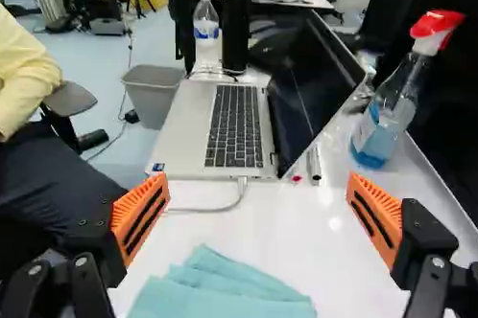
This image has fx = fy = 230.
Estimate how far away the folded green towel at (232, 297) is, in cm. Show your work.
Actual size ≈ 18.9 cm
Opposite edges: (136, 297), (308, 297)
Apparent size = 308 - 136 = 172 px
Depth = focal length · actual size / apparent size = 230 · 18.9 / 172 = 25.3 cm
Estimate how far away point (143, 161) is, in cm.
136.3
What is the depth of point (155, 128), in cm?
156.5
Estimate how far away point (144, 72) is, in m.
1.49
